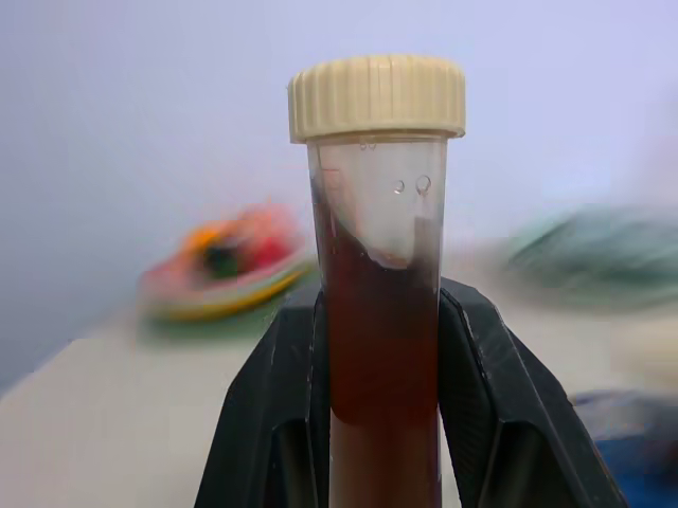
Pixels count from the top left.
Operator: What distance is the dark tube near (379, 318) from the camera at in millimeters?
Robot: 76 millimetres.
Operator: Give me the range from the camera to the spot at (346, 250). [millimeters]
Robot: 76 millimetres.
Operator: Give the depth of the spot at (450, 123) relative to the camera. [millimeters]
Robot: 71 millimetres.
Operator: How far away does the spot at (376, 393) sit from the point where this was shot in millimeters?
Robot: 80 millimetres.
